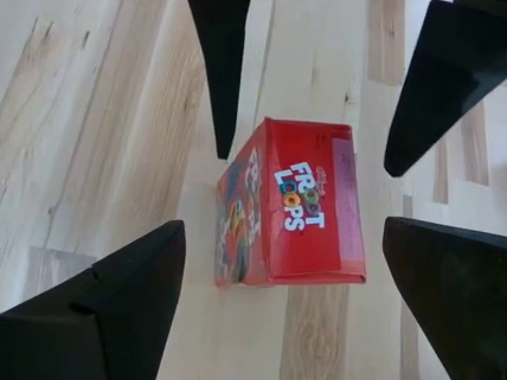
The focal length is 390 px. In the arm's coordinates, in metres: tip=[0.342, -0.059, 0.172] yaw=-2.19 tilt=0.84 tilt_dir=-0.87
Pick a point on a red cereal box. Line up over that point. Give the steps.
Red cereal box: pixel (288, 219)
Spot straight below the gripper: (199, 306)
Error right in the image ≈ 0.018 m
Error up in the image ≈ 0.020 m
Image right, in the arm's axes = (cos(yaw), sin(yaw)) = (cos(-2.19), sin(-2.19)) = (-0.580, -0.814)
Image up, in the arm's axes = (-sin(yaw), cos(yaw)) = (0.814, -0.580)
Move = error right * image right + error up * image up = 0.018 * (-0.580, -0.814) + 0.020 * (0.814, -0.580) = (0.006, -0.026) m
New position = tip + move = (0.342, -0.059) + (0.006, -0.026) = (0.348, -0.085) m
Length of the move = sqrt(0.006^2 + (-0.026)^2) = 0.027 m
Lined up before moving (within 0.02 m)? 0.027 >= 0.02, so no
